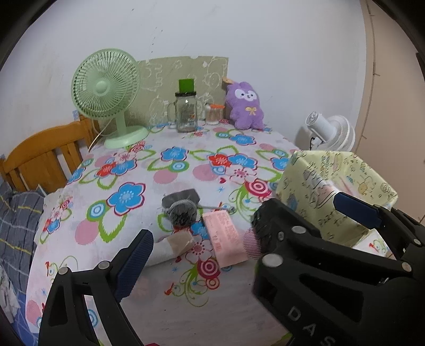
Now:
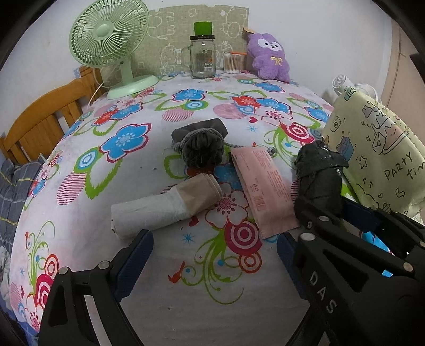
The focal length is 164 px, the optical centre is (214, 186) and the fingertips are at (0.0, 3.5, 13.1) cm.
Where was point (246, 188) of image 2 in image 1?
[211, 238]
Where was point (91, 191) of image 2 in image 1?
[106, 237]
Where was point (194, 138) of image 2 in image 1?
[177, 207]
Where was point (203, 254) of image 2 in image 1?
[184, 278]
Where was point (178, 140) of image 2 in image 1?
[166, 207]
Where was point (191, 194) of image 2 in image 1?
[176, 243]
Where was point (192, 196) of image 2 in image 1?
[176, 244]
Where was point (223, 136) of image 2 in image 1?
[196, 204]
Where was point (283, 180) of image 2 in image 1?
[236, 231]
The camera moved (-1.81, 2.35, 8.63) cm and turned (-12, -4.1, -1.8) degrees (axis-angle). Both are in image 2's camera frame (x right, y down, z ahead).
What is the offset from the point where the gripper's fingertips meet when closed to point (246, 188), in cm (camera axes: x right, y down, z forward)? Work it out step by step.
Same point in image 1: (211, 238)
Lens distortion: too large to triangulate
Estimated depth ≈ 13.9 cm
Right of the camera = (x − centre x) × depth / focal length = (246 − 214) × 13.9 / 164 = 2.7 cm
Down from the camera = (y − centre y) × depth / focal length = (188 − 186) × 13.9 / 164 = 0.2 cm
Offset = (right, down, depth) − fingertips = (2.7, 0.2, 13.9) − (0.0, 3.5, 13.1) = (2.7, -3.3, 0.8) cm
Between the fingers? no
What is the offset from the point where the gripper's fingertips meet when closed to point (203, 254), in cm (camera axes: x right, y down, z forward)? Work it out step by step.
Same point in image 1: (184, 278)
Lens distortion: too large to triangulate
Estimated depth ≈ 11.3 cm
Right of the camera ≈ -0.8 cm
Down from the camera ≈ 5.0 cm
Offset = (right, down, depth) − fingertips = (-0.8, 5.0, 11.3) − (0.0, 3.5, 13.1) = (-0.8, 1.5, -1.8) cm
Between the fingers? yes
